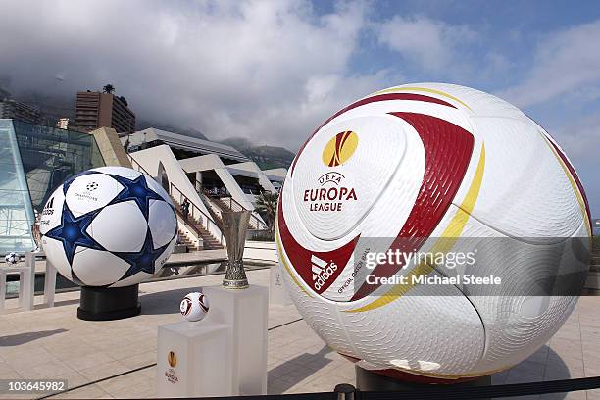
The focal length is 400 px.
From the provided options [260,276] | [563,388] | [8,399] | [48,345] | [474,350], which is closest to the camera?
[563,388]

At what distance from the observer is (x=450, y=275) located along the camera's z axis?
9.80 ft

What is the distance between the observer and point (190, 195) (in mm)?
31281

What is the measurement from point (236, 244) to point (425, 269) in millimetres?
2756

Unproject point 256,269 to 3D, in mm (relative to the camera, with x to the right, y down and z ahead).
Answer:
(-1905, 3018, 17531)

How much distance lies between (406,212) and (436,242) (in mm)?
314

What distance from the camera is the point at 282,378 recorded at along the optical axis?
16.7 ft

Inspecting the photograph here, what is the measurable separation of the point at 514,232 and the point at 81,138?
93.7 ft

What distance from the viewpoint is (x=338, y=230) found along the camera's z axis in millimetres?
3283

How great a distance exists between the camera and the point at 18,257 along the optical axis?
47.1 ft

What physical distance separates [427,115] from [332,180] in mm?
980

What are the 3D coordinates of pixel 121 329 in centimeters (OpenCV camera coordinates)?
(-319, 231, 715)

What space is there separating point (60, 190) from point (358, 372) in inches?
263

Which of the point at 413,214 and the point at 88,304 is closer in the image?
the point at 413,214

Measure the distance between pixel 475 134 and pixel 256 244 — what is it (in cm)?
1880

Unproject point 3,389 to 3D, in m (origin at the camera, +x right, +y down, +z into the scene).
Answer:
(-3.39, 2.17, 4.59)

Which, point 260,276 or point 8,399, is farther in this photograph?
point 260,276

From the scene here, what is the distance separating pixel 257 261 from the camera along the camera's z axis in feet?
67.4

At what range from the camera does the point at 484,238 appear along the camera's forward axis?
296cm

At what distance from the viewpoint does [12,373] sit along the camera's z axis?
5.13 meters

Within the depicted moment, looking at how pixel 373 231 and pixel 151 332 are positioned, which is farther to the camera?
pixel 151 332

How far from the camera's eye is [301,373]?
5293 millimetres

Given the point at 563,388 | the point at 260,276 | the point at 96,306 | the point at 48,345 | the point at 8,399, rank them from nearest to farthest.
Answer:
1. the point at 563,388
2. the point at 8,399
3. the point at 48,345
4. the point at 96,306
5. the point at 260,276
